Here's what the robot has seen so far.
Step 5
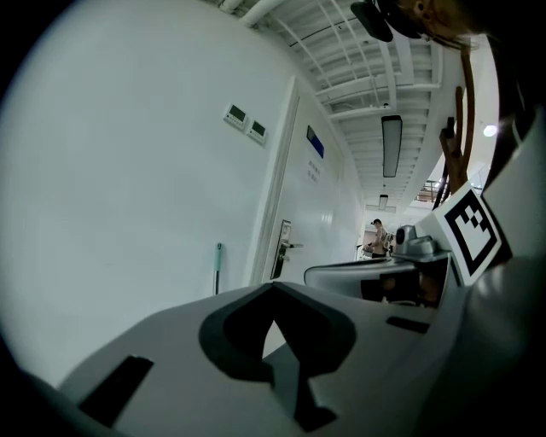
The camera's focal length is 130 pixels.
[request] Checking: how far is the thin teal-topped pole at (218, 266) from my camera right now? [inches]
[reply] 16.9
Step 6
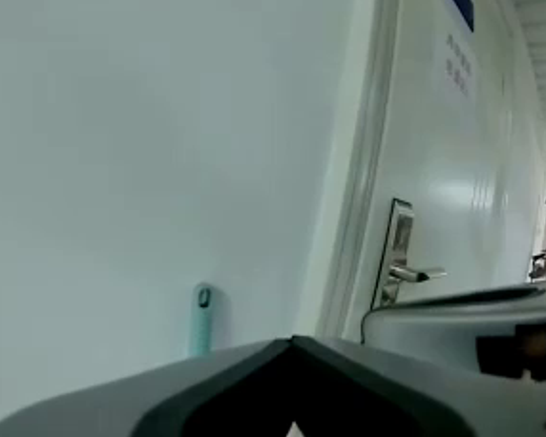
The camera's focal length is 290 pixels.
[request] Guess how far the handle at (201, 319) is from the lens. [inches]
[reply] 11.7
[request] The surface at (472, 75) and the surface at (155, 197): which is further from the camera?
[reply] surface at (472, 75)
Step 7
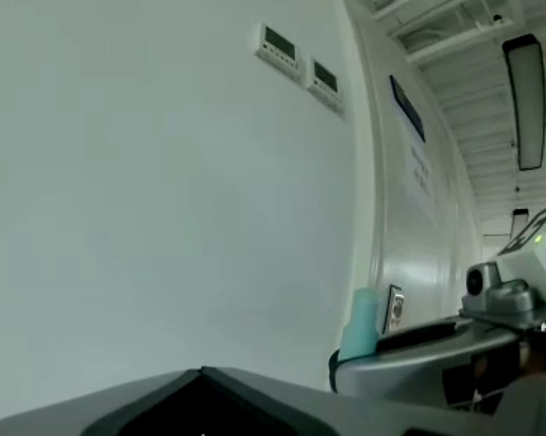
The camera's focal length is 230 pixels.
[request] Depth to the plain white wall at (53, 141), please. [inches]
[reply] 5.7
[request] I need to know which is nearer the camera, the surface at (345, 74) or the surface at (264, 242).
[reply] surface at (264, 242)
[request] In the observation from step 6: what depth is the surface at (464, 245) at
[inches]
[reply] 31.3
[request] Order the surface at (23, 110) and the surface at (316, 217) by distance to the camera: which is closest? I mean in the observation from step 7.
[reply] surface at (23, 110)
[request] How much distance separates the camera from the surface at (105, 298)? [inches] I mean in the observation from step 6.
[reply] 9.6
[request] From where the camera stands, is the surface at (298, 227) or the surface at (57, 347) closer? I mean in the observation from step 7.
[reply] surface at (57, 347)
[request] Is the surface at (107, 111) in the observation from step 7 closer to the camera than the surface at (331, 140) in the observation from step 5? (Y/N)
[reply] Y.
